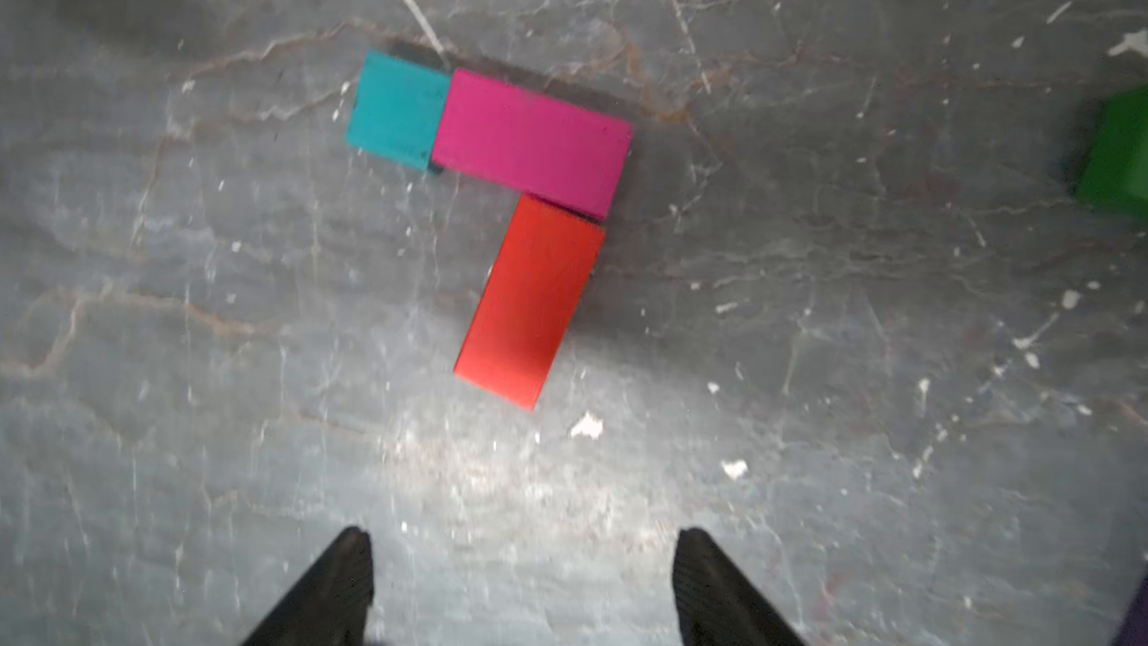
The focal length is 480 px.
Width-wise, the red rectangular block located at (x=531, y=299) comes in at 2.9 centimetres.
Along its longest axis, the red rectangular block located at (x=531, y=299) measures 6.0 centimetres.
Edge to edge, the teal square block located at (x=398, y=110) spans 2.9 centimetres.
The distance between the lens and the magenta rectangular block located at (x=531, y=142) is 15.2 centimetres.
